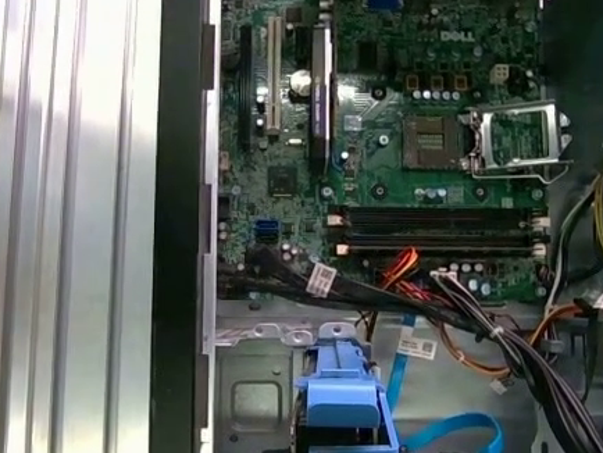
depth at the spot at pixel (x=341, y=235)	0.39 meters
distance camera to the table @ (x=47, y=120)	0.43 meters
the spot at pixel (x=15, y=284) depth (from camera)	0.41 meters
